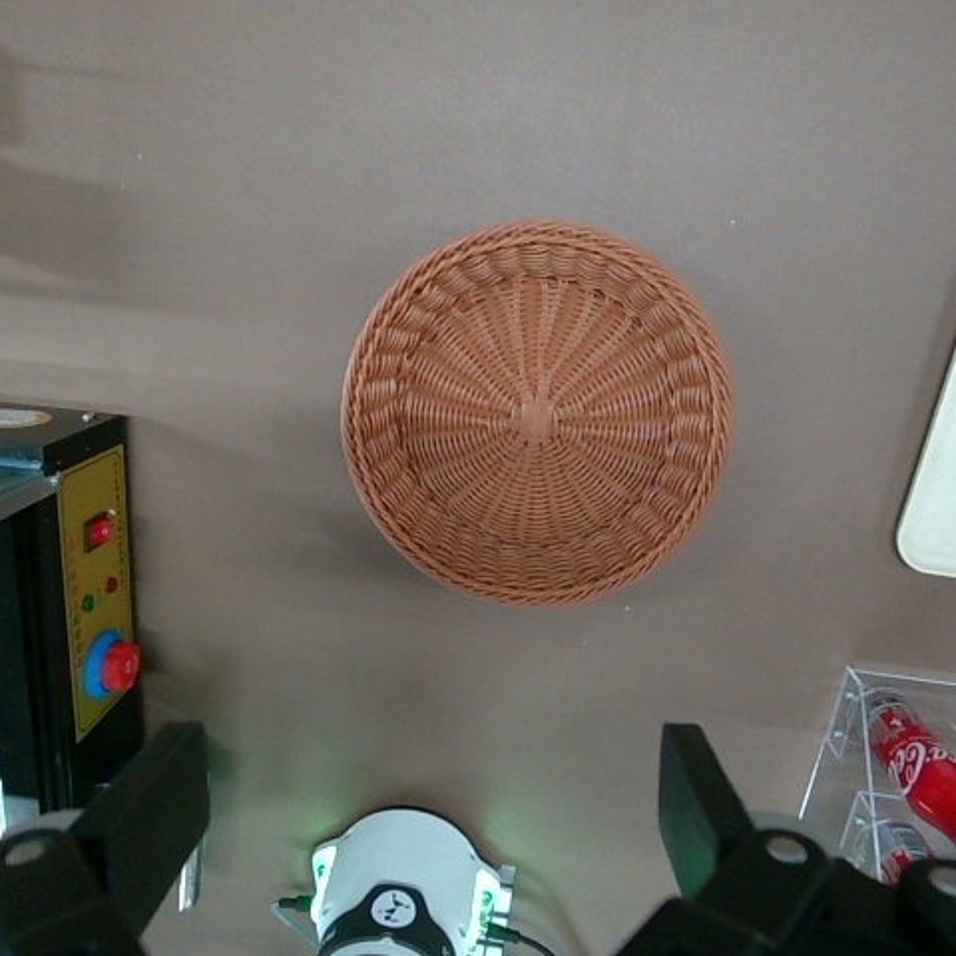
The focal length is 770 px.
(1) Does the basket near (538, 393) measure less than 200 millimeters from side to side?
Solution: nope
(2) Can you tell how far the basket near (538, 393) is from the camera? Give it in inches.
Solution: 24.3 inches
